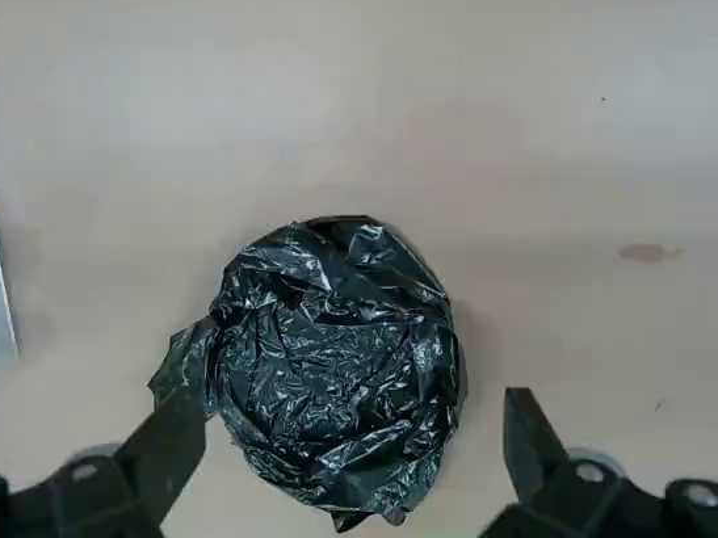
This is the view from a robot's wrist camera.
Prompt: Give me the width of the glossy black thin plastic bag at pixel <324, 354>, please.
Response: About 32.8 cm.

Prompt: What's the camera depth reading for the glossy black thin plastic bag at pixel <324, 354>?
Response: About 63.6 cm.

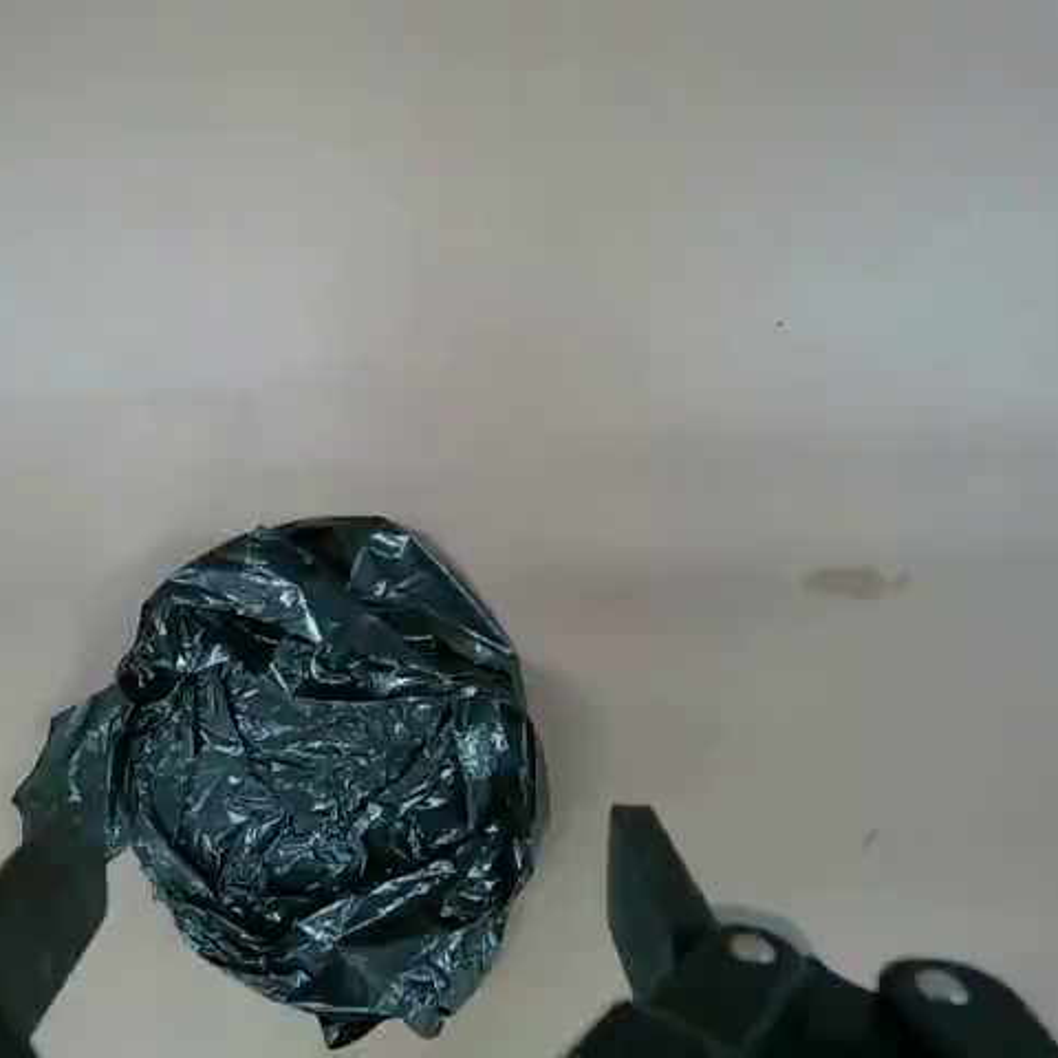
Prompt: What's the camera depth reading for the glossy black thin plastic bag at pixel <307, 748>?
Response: About 63.5 cm.

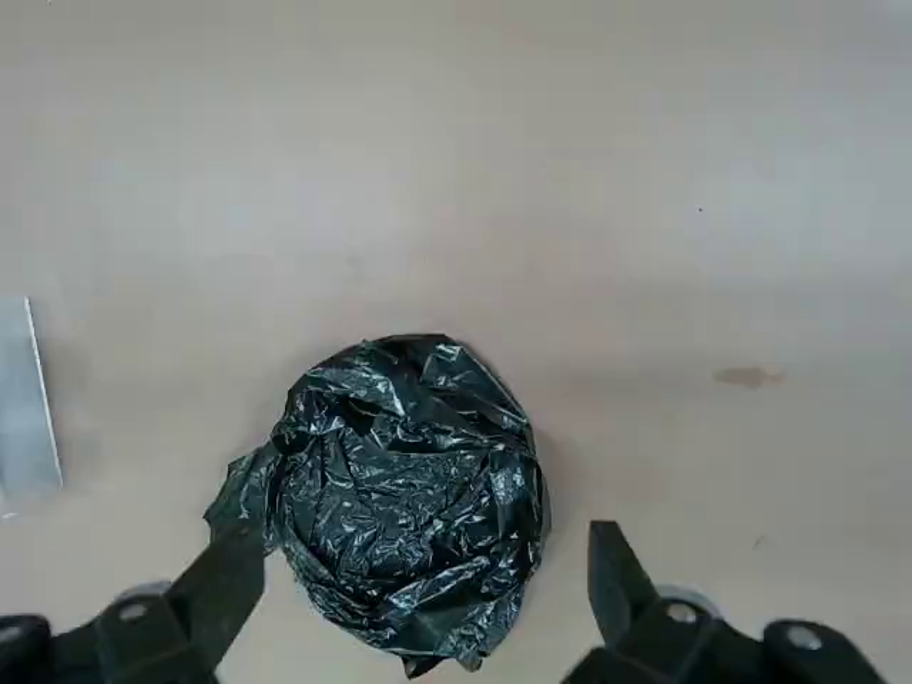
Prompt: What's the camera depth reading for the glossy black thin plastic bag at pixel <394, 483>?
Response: About 63.4 cm.

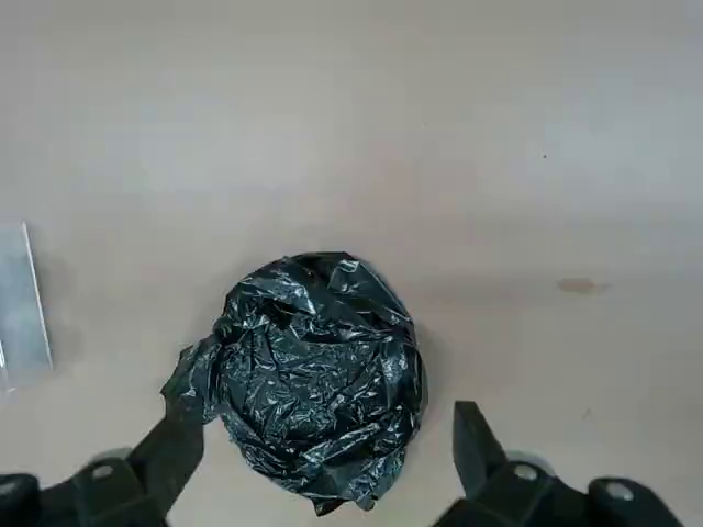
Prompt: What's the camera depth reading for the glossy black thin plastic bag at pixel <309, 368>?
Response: About 63.6 cm.

